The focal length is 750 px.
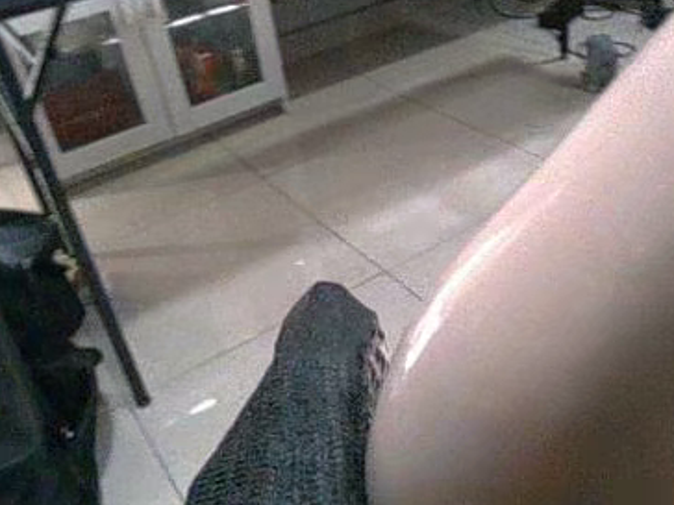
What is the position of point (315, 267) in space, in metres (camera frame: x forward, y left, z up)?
(1.470, 0.039, -0.029)

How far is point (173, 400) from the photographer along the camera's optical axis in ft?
4.060

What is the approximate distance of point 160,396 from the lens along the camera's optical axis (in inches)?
49.27

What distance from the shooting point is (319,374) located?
70 millimetres

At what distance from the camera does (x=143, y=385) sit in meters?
1.222

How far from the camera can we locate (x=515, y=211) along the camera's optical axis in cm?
6.2

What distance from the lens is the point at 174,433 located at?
3.860 ft

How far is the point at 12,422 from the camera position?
0.937 m

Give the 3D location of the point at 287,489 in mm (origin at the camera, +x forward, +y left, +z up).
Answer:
(57, 4, -18)

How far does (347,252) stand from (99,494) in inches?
25.29

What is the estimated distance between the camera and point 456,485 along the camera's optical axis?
0.189 ft
